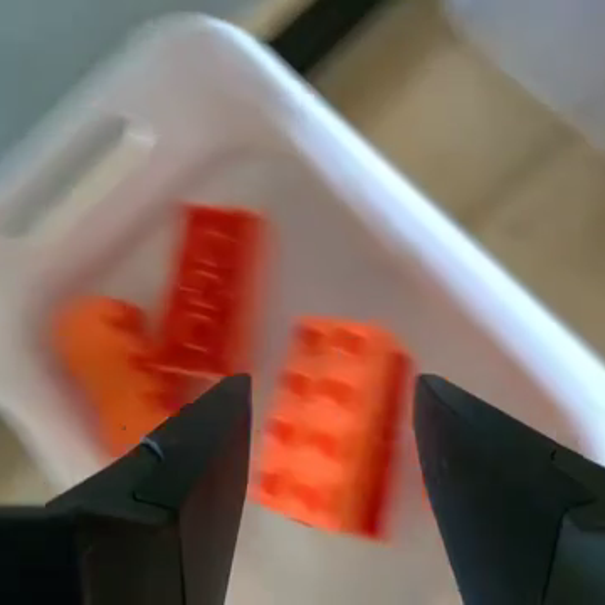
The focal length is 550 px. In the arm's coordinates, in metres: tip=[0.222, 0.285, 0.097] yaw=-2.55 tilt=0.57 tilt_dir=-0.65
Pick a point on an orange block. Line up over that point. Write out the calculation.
Orange block: pixel (330, 429)
Spot straight below the gripper: (365, 404)
Gap right in the picture ≈ -0.010 m
Gap up in the picture ≈ -0.008 m
Picture right, in the arm's axes = (cos(yaw), sin(yaw)) = (cos(-2.55), sin(-2.55)) = (-0.830, -0.558)
Picture up, in the arm's axes = (-sin(yaw), cos(yaw)) = (0.558, -0.830)
Move = gap right * picture right + gap up * picture up = -0.010 * (-0.830, -0.558) + (-0.008) * (0.558, -0.830) = (0.004, 0.012) m
Target = tip + move = (0.222, 0.285) + (0.004, 0.012) = (0.226, 0.297) m
Distance to move = sqrt(0.004^2 + 0.012^2) = 0.013 m
Already lined up (within 0.02 m)? 0.013 < 0.02, so yes
